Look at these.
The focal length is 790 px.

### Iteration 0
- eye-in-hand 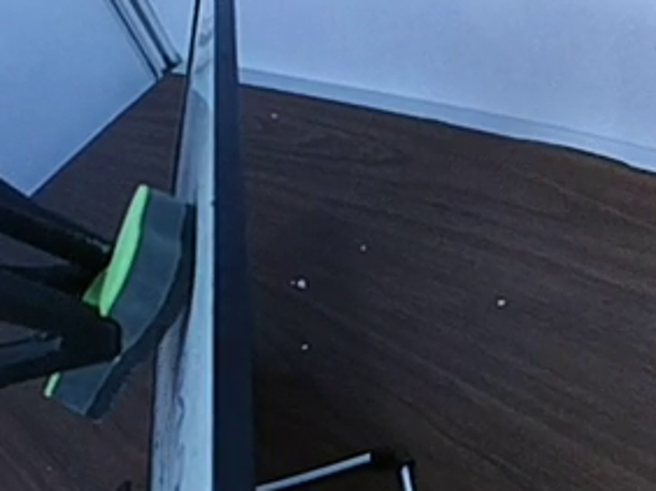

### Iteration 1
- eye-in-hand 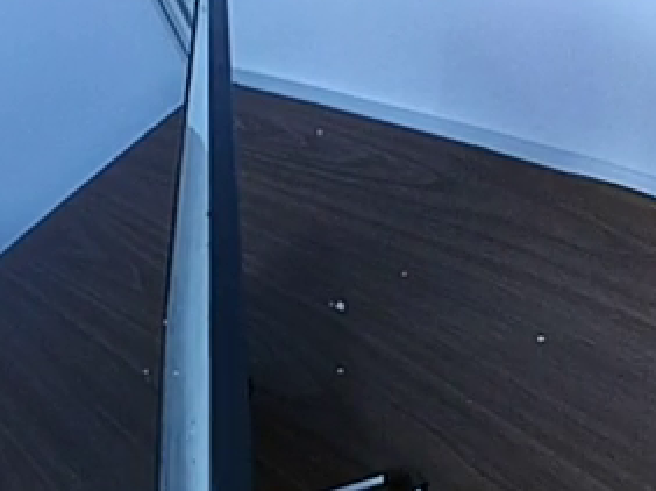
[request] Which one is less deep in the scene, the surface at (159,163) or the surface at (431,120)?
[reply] The surface at (431,120)
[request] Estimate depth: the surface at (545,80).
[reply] 53.6cm
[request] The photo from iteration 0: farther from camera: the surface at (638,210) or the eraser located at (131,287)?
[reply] The surface at (638,210)
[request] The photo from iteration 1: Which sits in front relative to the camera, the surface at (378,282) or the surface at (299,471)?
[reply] The surface at (299,471)
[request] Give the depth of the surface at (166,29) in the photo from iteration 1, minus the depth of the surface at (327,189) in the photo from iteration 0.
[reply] 26.0cm
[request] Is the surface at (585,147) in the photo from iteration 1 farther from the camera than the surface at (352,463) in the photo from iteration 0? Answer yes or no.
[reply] Yes
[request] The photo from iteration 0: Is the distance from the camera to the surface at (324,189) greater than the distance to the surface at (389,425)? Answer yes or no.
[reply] Yes
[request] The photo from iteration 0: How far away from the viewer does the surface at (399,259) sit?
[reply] 51.3cm
